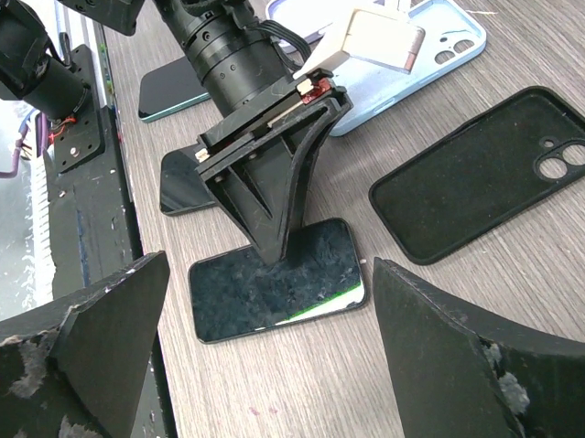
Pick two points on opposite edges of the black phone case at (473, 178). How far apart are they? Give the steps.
Physical size ≈ 15.3 cm
Endpoints: (388, 229), (581, 116)
Size in the image = √((581 − 388)² + (229 − 116)²) = 224 px
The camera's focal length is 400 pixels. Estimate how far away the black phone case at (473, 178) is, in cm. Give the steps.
Depth = focal length × physical size ÷ size in the image = 400 × 15.3 ÷ 224 = 27.3 cm
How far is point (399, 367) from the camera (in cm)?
11.7
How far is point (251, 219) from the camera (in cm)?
27.8
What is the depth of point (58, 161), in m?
0.478
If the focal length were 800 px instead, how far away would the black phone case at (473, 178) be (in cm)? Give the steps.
Depth = focal length × physical size ÷ size in the image = 800 × 15.3 ÷ 224 = 54.6 cm
